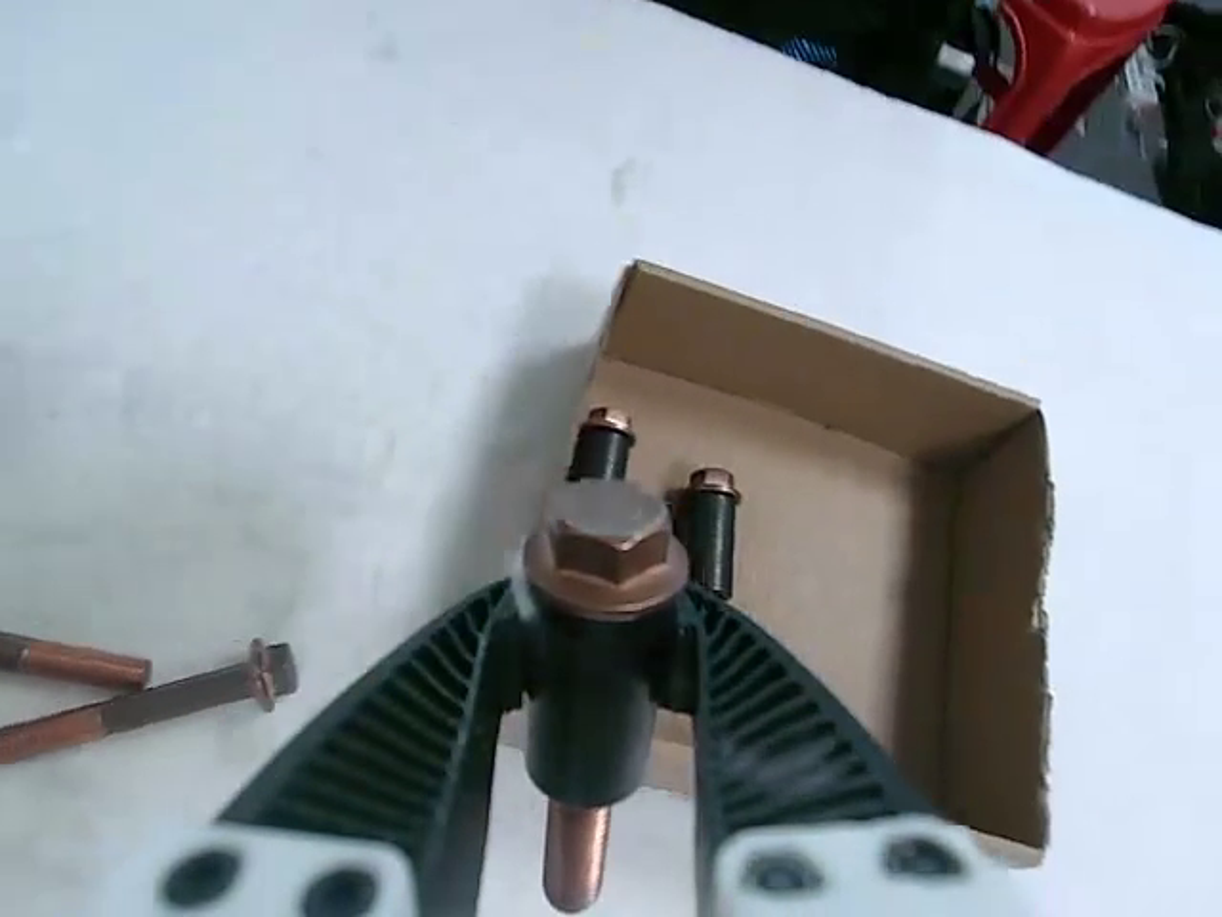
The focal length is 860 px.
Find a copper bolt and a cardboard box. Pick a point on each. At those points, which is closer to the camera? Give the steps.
Copper bolt: at (90, 660), depth ≈ 22.5 cm
Cardboard box: at (888, 469), depth ≈ 32.2 cm
Comparison: 22.5 < 32.2
Closer: copper bolt
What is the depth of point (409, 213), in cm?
32.1
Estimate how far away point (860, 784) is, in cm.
8.7
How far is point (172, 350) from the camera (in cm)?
27.6
